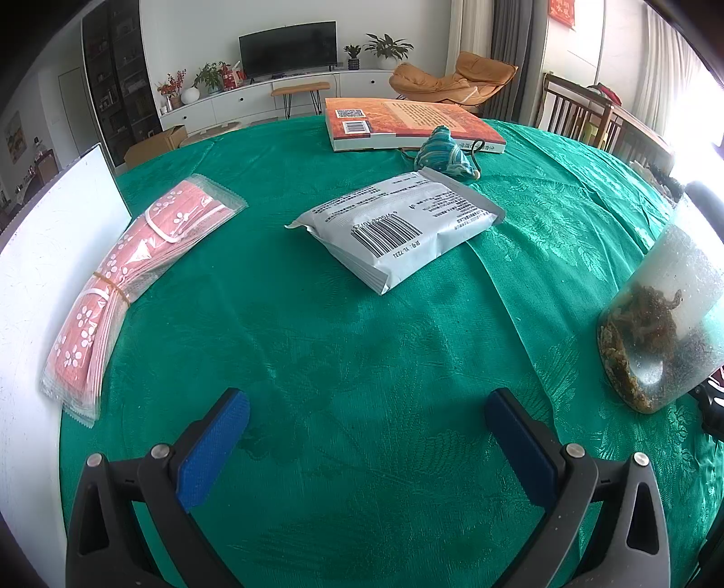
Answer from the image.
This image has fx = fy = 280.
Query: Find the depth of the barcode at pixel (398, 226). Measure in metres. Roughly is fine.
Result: 0.15 m
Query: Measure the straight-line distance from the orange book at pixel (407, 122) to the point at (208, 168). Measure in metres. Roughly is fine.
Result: 0.24 m
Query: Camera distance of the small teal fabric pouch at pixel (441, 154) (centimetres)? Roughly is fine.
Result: 20 cm
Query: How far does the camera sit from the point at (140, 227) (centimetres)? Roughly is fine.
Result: 14 cm
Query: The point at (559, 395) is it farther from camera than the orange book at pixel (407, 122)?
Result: nope
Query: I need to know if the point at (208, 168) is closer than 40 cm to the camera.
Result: yep
